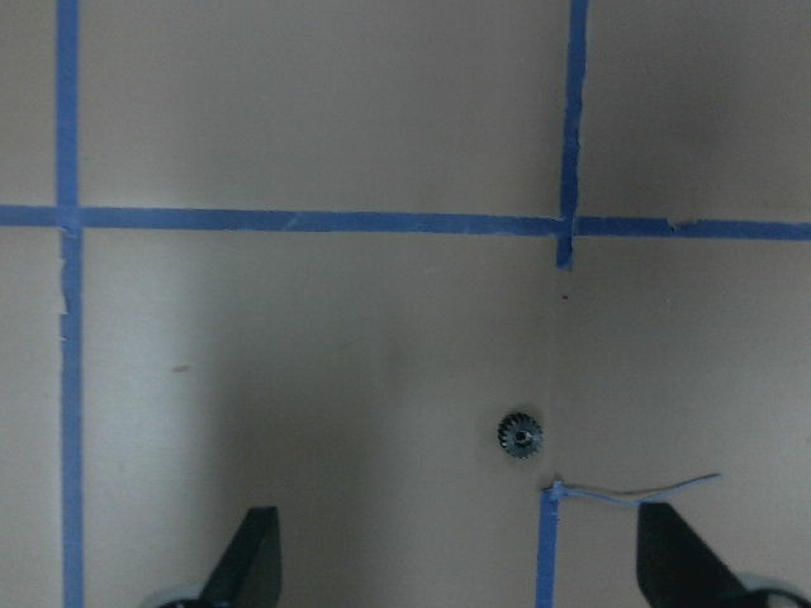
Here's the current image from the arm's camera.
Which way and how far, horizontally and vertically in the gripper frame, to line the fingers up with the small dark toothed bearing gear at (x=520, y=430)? right 4.3 centimetres and down 2.2 centimetres
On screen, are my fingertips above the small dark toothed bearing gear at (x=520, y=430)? no
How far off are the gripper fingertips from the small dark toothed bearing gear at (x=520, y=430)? about 14.7 centimetres
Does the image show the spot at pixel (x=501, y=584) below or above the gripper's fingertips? below
